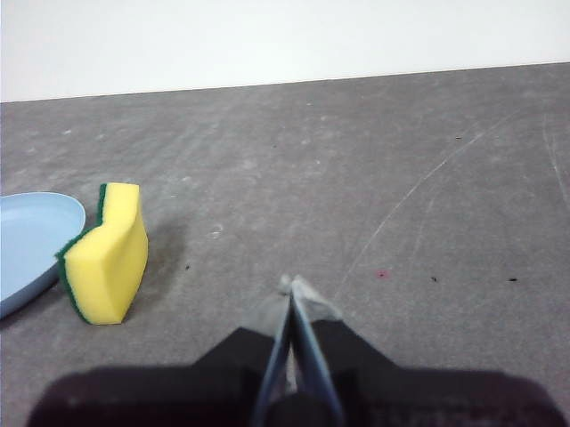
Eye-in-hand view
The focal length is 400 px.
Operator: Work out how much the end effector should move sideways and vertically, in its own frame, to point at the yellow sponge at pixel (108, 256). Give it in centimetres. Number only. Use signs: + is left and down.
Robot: 12.0, 5.1
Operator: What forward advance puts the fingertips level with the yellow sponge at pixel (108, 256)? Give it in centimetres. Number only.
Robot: 12.1
